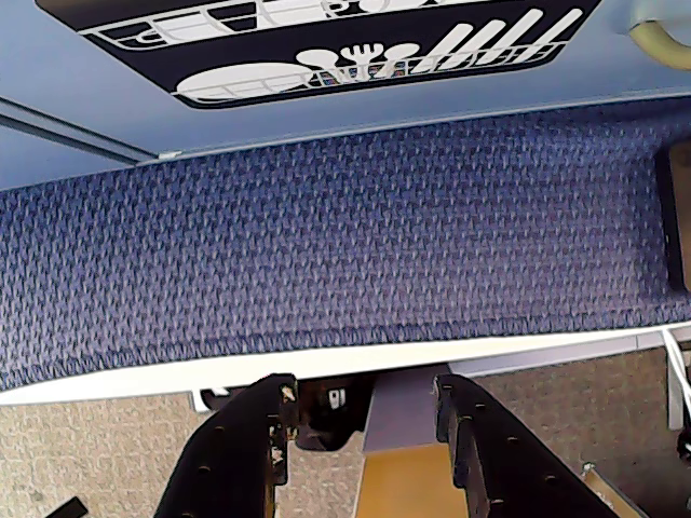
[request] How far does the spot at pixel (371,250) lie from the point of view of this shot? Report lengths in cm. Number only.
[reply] 26.7
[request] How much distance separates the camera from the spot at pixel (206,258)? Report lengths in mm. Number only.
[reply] 268
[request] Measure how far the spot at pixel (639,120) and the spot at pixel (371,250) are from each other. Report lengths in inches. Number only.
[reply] 4.3
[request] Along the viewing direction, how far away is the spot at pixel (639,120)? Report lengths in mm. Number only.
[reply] 251
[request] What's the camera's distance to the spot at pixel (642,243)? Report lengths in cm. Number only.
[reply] 25.3
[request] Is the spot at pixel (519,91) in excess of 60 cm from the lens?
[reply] No
